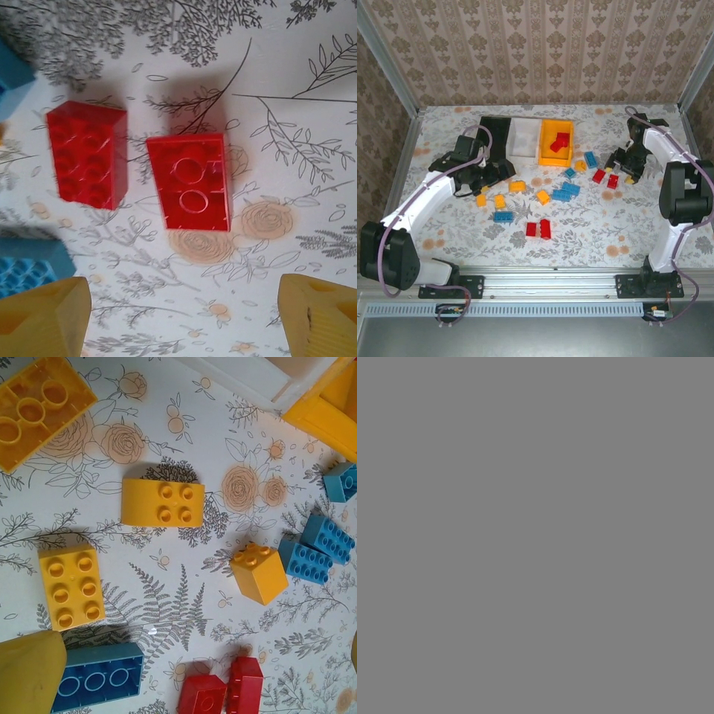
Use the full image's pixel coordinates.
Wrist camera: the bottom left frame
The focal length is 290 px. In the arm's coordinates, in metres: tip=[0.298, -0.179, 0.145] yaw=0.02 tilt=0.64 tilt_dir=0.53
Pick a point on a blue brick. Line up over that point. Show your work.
Blue brick: at (100, 678)
Where the gripper would land: (104, 563)
Error right in the picture ≈ -0.013 m
Error up in the picture ≈ -0.075 m
Picture right, in the arm's axes = (cos(yaw), sin(yaw)) = (cos(0.02), sin(0.02)) = (1.000, 0.020)
Picture up, in the arm's axes = (-sin(yaw), cos(yaw)) = (-0.020, 1.000)
Move = error right · picture right + error up · picture up = -0.013 · (1.000, 0.020) + (-0.075) · (-0.020, 1.000) = (-0.011, -0.075) m
New position = tip + move = (0.298, -0.179) + (-0.011, -0.075) = (0.287, -0.254) m
Distance to move = √((-0.011)² + (-0.075)²) = 0.076 m
Lined up already (within 0.02 m)? 0.076 ≥ 0.02, so no
